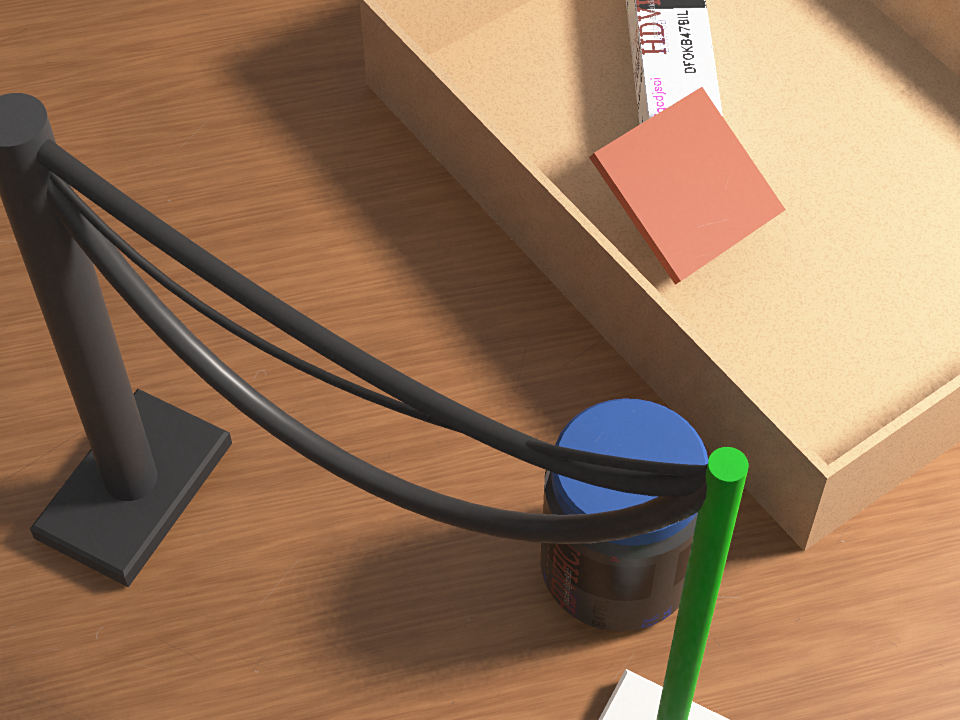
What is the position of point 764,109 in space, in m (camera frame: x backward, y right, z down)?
(-1.079, 0.172, -0.152)

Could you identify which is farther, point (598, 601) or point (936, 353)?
point (936, 353)

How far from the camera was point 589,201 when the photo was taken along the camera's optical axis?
1.040m

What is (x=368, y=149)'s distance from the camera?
3.501 feet

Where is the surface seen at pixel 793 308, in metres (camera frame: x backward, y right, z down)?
(-0.997, 0.175, -0.029)

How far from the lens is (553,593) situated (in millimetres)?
891

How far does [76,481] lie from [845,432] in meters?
0.406

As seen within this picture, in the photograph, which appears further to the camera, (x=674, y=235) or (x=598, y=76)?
(x=598, y=76)

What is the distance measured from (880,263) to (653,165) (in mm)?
148

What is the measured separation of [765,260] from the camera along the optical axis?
1.016 m

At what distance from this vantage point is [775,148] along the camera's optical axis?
1062mm

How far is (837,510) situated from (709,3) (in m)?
0.380

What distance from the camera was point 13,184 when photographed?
0.705 metres

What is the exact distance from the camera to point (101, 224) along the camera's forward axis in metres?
0.722

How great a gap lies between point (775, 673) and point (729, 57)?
0.409 meters

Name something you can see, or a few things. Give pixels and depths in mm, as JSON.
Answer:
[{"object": "jar", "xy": [630, 566], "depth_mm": 827}]

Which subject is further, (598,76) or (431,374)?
(598,76)

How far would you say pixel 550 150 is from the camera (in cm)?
106.2
